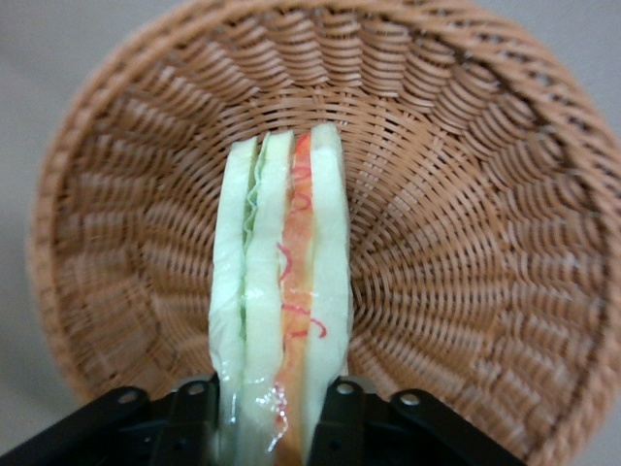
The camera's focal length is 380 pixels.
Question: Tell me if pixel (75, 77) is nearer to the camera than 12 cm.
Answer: No.

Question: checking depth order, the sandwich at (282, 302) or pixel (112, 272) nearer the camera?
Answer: sandwich at (282, 302)

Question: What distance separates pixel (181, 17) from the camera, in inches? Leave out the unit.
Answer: 6.1

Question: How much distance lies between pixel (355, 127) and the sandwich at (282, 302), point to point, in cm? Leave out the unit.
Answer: 11.1

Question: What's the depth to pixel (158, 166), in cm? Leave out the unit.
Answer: 21.3

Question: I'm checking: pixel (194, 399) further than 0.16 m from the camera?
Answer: No.

